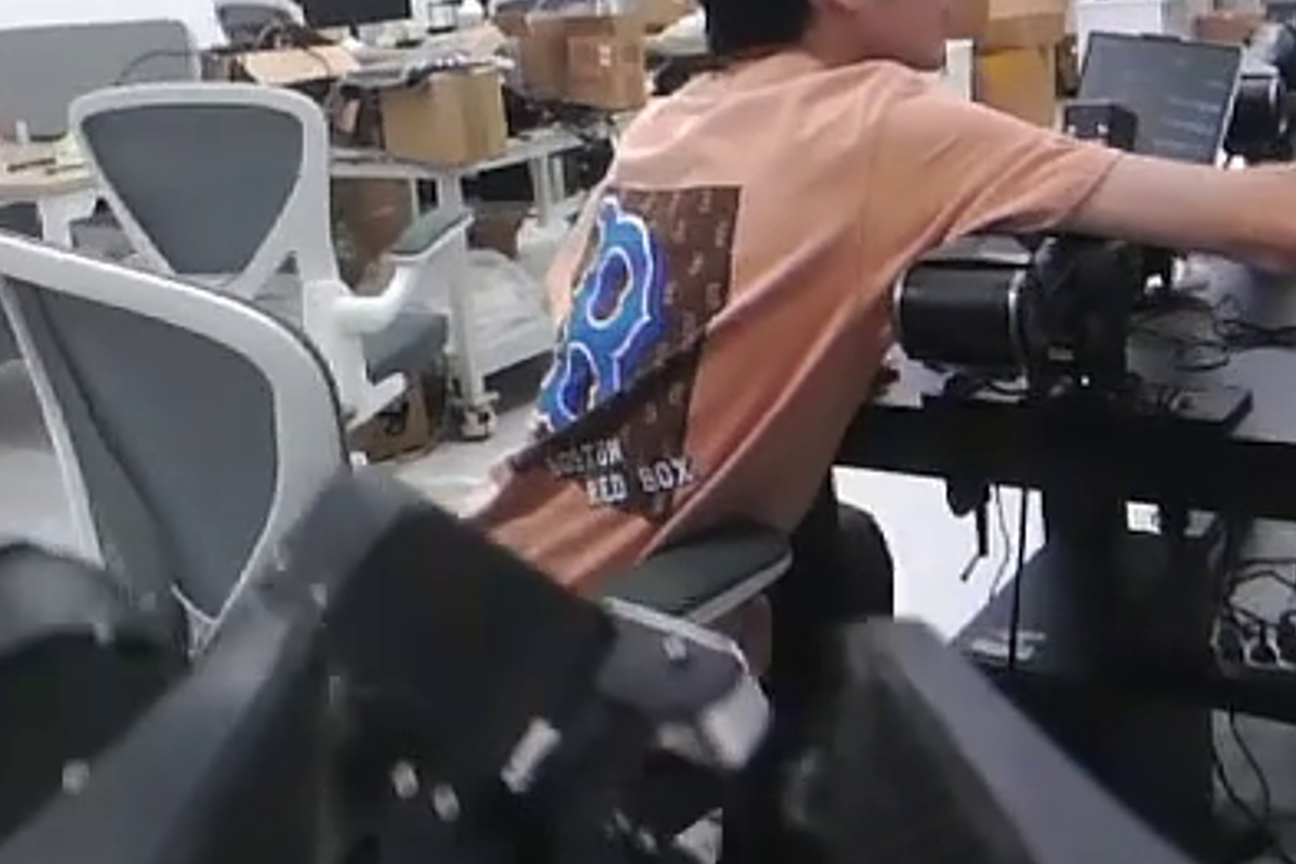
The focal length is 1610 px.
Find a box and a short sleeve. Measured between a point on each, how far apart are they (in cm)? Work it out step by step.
Box: at (446, 120), depth ≈ 346.4 cm
Short sleeve: at (961, 169), depth ≈ 120.7 cm
Gap in the image plane ≈ 64.9 cm
Depth gap = 346.4 - 120.7 = 225.7 cm
Straight-line distance = √(gap in the image plane² + depth gap²) = √(64.9² + 225.7²) = 234.8 cm
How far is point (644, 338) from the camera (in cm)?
131.8
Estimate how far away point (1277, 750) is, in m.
2.139
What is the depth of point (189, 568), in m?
1.384
